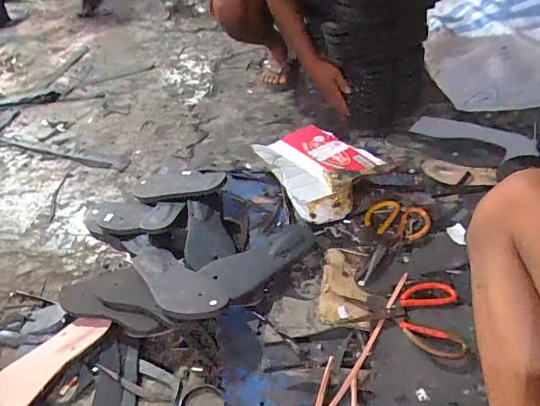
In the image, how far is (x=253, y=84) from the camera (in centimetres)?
128.3

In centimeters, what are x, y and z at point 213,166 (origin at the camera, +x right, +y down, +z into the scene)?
(-13.7, -8.9, 103.9)

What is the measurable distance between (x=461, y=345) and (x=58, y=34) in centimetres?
205.4

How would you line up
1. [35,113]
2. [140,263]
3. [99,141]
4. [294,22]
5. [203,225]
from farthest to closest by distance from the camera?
[35,113], [99,141], [294,22], [203,225], [140,263]

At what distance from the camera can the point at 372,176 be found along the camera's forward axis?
827 mm

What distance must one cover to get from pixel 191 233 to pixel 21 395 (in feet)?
1.24

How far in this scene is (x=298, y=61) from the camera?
1.29m

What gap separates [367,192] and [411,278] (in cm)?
19.1

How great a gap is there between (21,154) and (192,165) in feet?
1.75

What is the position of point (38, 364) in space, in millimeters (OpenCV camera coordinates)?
(-373, 260, 691)

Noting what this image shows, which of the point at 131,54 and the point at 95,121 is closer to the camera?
the point at 95,121

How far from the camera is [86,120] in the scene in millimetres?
1277

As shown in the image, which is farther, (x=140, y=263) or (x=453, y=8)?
(x=453, y=8)

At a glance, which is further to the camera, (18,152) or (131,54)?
(131,54)

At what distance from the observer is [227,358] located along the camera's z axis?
66.7 cm

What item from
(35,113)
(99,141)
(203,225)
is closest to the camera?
(203,225)

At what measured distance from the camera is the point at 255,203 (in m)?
0.91

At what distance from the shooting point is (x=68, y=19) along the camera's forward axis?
6.555 ft

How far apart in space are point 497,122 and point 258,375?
0.82 metres

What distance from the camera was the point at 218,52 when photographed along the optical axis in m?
1.51

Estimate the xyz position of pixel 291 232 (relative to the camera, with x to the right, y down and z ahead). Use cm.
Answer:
(4.3, 6.0, 85.2)

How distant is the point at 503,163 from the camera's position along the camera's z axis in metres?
0.93

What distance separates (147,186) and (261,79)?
1.708 feet
